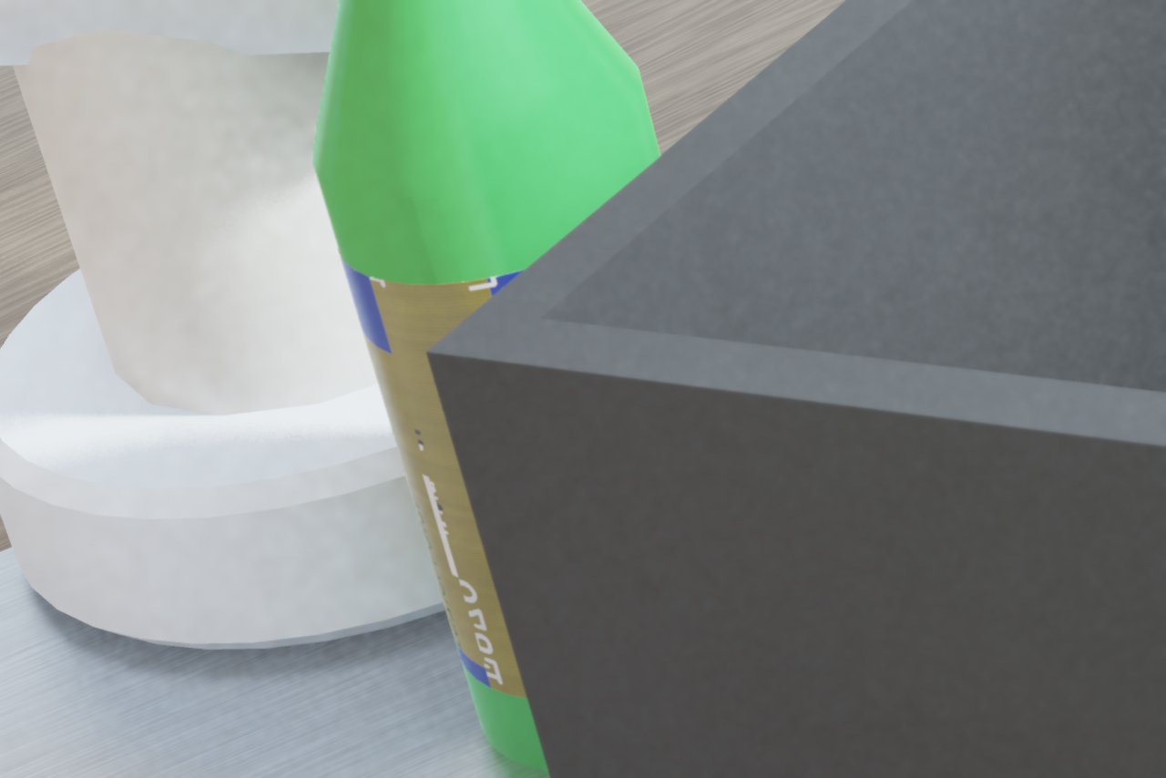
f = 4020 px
The actual distance between the spot at pixel <1158, 416> and the spot at pixel <249, 389> is close to 28.3 centimetres.
From the spot at pixel <116, 239> to the spot at pixel <824, 359> it is 24.4 centimetres.
The distance between the lens and the spot at pixel <473, 191> is 62.3 centimetres.
The distance of the spot at pixel <848, 460> from the spot at pixel <473, 191> is about 12.4 centimetres.
The spot at pixel <249, 389> appears at a camera distance of 74.1 centimetres.
Between the spot at pixel <414, 103> and the spot at pixel <824, 359>, the one lying at greater depth is the spot at pixel <414, 103>.
The depth of the spot at pixel <848, 460> is 51.7 centimetres.
Along the camera's viewing axis, the spot at pixel <1158, 416> is 49.0 centimetres out.
